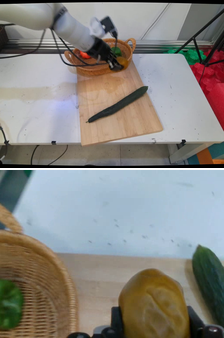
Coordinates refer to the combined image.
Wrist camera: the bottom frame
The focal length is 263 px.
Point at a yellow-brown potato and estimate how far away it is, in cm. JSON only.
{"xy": [155, 314], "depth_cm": 15.4}
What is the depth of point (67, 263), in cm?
42.2
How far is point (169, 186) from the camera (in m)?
0.464
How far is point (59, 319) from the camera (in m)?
0.374
